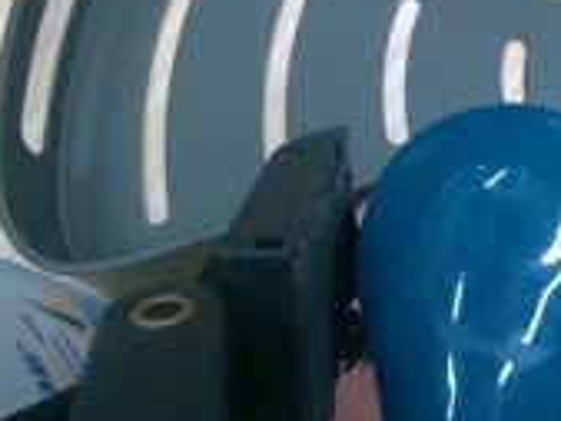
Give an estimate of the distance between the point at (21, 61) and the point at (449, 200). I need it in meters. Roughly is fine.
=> ~0.18 meters
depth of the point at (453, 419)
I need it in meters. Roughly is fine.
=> ~0.07 meters
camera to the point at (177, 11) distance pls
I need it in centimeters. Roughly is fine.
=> ~26 centimeters
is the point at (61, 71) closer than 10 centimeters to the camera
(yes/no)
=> no
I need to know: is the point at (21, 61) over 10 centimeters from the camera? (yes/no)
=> yes
